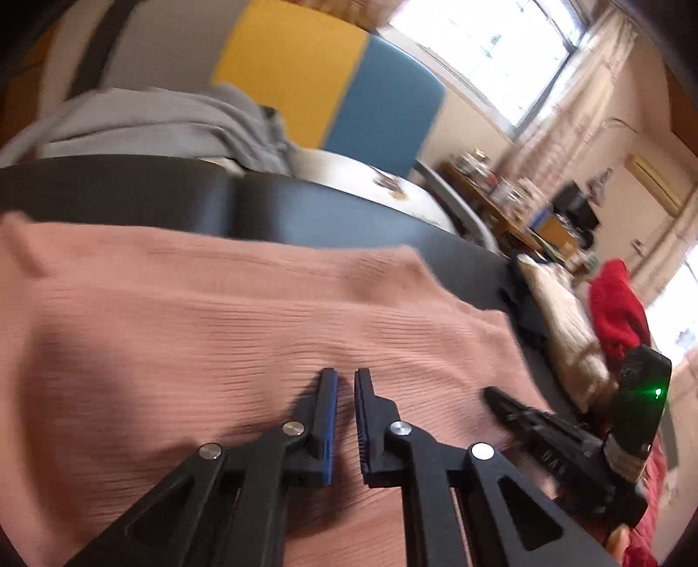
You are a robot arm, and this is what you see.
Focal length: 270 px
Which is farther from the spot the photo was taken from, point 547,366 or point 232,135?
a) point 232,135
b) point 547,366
a)
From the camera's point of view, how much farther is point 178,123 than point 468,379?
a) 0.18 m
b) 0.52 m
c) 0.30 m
a)
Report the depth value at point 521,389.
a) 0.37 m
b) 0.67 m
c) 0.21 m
c)
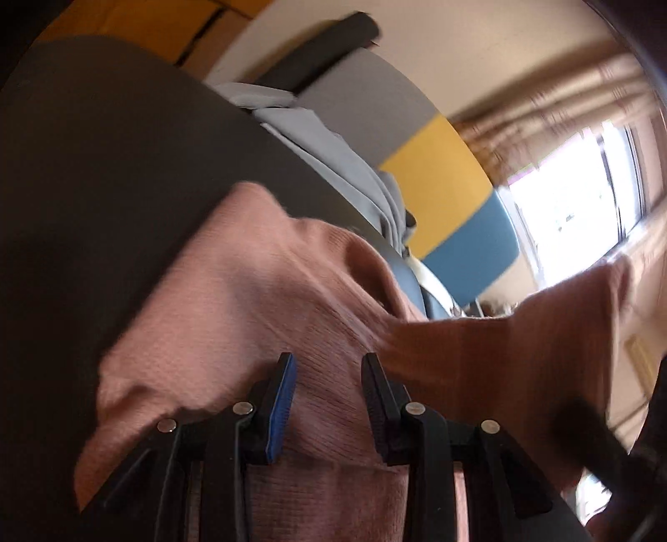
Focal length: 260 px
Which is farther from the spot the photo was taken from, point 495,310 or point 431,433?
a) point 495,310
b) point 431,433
a)
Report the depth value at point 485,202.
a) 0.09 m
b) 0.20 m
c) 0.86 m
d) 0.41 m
c)
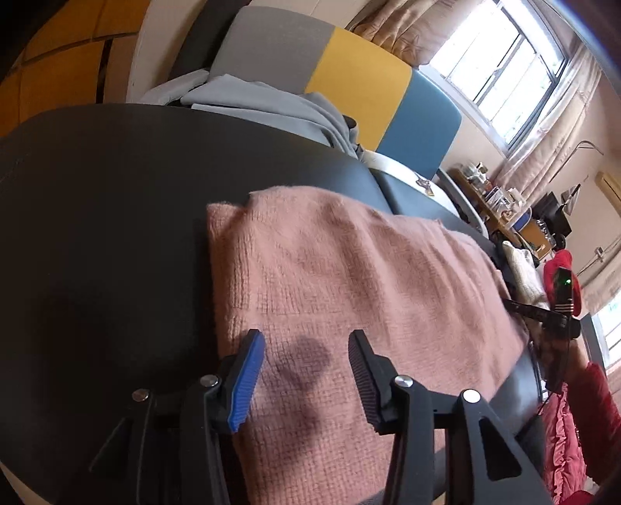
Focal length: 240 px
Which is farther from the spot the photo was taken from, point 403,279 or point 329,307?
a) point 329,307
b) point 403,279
b)
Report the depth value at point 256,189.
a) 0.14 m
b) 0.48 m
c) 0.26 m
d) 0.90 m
c)
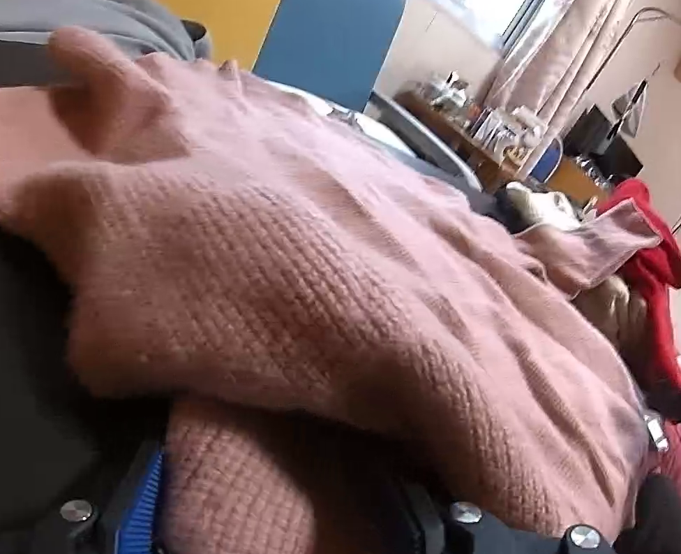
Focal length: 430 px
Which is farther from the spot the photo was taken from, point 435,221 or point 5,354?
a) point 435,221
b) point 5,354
a)
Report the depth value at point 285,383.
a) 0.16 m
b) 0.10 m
b)
